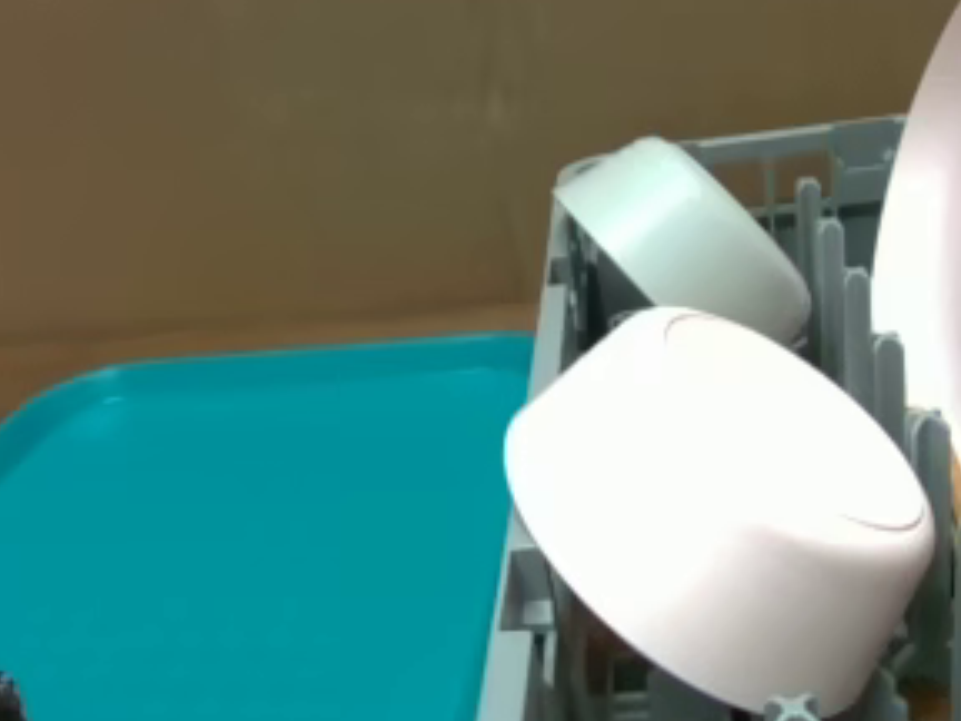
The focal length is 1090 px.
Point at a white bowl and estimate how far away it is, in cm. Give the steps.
Position in the image: (712, 482)
Endpoints: (557, 380), (888, 634)
Apparent size = sqrt((888 - 557)^2 + (634 - 380)^2) = 417 px
Real size ≈ 10.1 cm
Distance from the camera = focal length * real size / apparent size = 1090 * 10.1 / 417 = 26.4 cm
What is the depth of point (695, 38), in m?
0.58
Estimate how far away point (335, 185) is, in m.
0.65
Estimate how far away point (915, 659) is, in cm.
33.3
